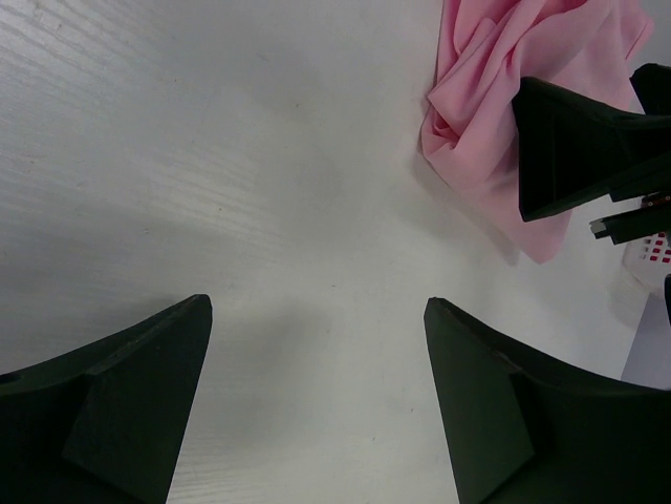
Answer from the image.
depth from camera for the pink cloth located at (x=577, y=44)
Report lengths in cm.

21.1 centimeters

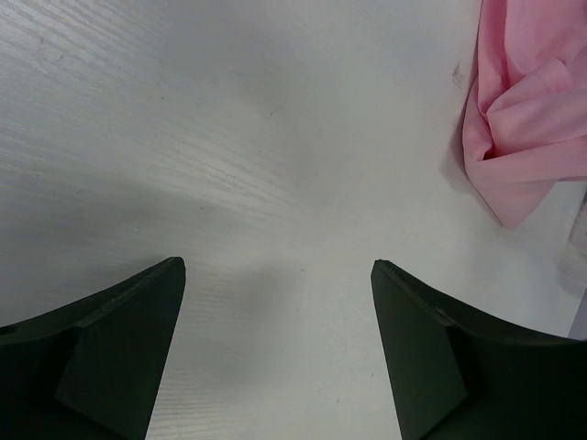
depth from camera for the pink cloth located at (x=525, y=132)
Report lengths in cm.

26.3 centimeters

